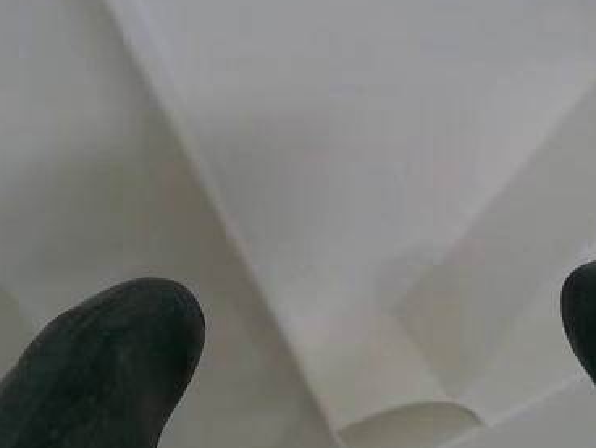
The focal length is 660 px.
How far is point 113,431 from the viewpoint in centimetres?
7.1

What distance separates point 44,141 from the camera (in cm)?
12.0

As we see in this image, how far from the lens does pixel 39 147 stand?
120 millimetres

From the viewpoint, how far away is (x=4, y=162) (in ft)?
0.395

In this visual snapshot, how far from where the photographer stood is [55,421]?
6.3 centimetres

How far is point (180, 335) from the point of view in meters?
0.095

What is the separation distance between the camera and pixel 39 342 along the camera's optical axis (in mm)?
75

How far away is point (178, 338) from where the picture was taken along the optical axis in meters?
0.094

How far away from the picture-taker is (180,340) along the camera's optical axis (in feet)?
0.310

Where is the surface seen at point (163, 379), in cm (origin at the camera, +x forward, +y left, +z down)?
(8.8, 1.8, 2.1)
